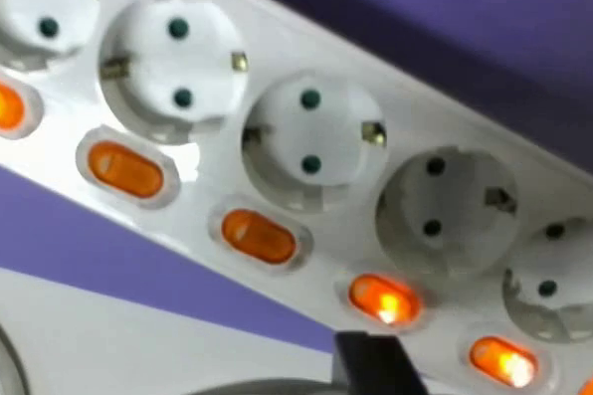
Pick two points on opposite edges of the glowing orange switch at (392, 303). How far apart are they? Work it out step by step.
Real size ≈ 2.3 cm
Edges: (350, 284), (421, 316)
Size in the image = √((421 − 350)² + (316 − 284)²) = 78 px
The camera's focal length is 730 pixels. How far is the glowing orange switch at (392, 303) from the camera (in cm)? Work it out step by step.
Distance = focal length × real size / size in the image = 730 × 2.3 / 78 = 21.5 cm
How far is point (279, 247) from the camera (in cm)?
20.9
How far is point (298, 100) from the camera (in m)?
0.208
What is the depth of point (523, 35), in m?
0.219
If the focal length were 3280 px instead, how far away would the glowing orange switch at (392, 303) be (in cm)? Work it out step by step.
Distance = focal length × real size / size in the image = 3280 × 2.3 / 78 = 96.7 cm
